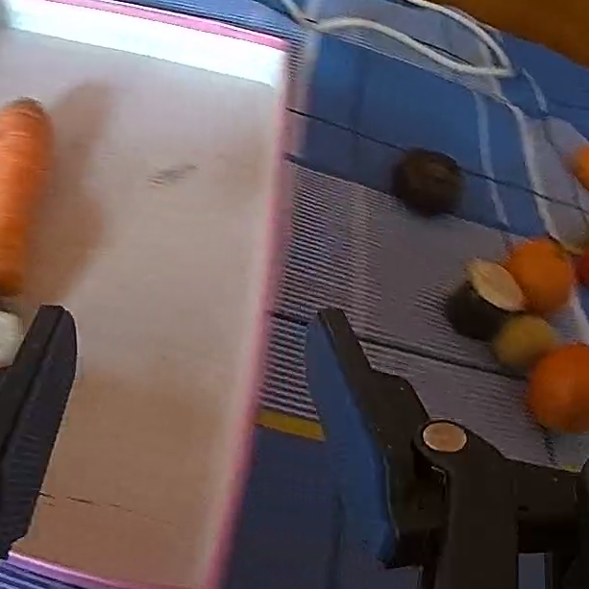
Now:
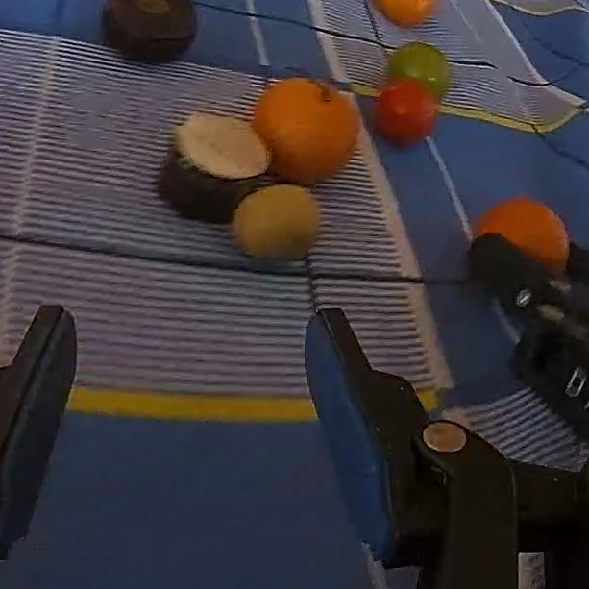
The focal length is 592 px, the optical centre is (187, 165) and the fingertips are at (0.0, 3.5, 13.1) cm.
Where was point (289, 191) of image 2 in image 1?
[537, 321]
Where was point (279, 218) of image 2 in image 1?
[533, 340]
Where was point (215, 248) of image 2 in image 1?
[483, 358]
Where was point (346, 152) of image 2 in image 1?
[565, 295]
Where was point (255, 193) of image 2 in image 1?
[515, 321]
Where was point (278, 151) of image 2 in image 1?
[529, 292]
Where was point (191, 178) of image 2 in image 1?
[476, 306]
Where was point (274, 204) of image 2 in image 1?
[529, 329]
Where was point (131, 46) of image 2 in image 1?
[414, 199]
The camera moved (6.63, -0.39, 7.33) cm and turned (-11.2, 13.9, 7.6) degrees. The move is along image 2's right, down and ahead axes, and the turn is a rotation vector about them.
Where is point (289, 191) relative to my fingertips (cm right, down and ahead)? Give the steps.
Same point in image 1: (537, 321)
Lens distortion: too large to triangulate
Estimated depth ≈ 17.9 cm
Right of the camera = (x - centre x) · depth / focal length = (289 - 187) · 17.9 / 592 = 3.1 cm
Down from the camera = (y - centre y) · depth / focal length = (191 - 165) · 17.9 / 592 = 0.8 cm
From the fingertips = (right, down, depth) - fingertips = (3.1, 0.8, 17.9) - (0.0, 3.5, 13.1) = (3.1, -2.7, 4.8) cm
Between the fingers? no
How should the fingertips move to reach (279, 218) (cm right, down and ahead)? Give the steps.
Same point in image 1: (533, 340)
Lens distortion: too large to triangulate
Estimated depth ≈ 17.4 cm
Right of the camera = (x - centre x) · depth / focal length = (279 - 187) · 17.4 / 592 = 2.7 cm
Down from the camera = (y - centre y) · depth / focal length = (218 - 165) · 17.4 / 592 = 1.6 cm
From the fingertips = (right, down, depth) - fingertips = (2.7, 1.6, 17.4) - (0.0, 3.5, 13.1) = (2.7, -1.9, 4.3) cm
Between the fingers? no
